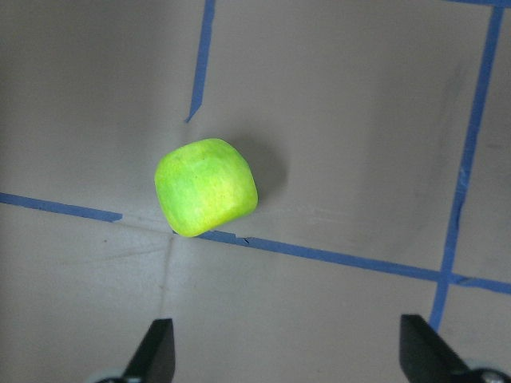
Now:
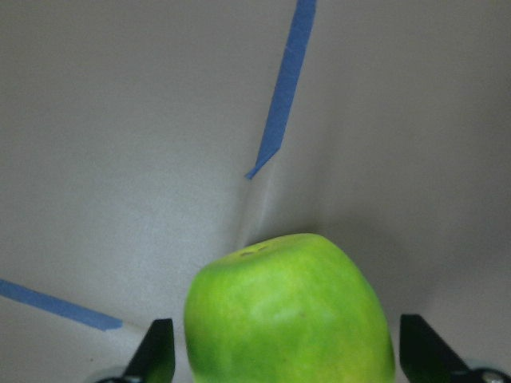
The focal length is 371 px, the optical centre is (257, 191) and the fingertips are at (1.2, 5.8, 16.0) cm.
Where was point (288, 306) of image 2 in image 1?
[198, 157]
